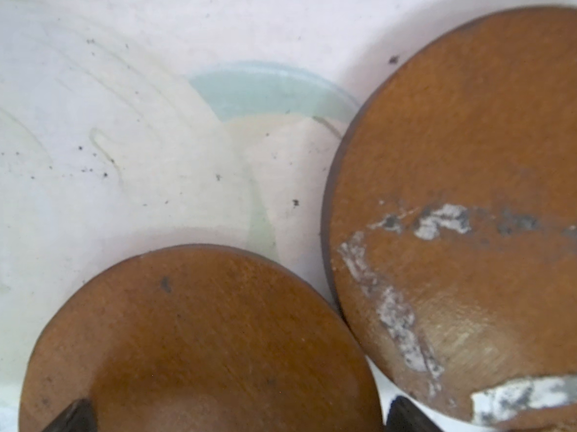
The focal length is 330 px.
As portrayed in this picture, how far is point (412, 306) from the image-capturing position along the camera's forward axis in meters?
0.10

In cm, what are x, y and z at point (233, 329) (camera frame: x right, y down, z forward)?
(-1.6, 3.0, 9.1)

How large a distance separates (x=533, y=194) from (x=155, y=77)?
112mm

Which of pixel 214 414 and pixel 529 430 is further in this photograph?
pixel 529 430

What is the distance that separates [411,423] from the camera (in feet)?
0.28

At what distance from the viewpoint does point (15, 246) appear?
0.305 feet

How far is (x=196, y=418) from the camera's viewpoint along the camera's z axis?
0.09 metres

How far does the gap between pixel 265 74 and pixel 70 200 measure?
0.229 feet

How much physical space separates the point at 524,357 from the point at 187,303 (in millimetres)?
98

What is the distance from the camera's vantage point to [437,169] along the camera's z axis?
0.10 m

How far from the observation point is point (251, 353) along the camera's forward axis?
0.303 ft

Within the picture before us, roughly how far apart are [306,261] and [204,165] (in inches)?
1.66

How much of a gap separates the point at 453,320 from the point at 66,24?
0.14m

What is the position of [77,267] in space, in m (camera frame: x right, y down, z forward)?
(-0.067, 0.015, 0.096)

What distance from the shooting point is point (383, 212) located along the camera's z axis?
0.313 feet

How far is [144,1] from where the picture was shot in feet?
0.31

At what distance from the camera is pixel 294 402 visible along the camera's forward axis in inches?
3.72

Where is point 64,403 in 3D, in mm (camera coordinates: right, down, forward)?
(-66, 52, 87)

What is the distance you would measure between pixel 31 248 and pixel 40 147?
0.098 ft
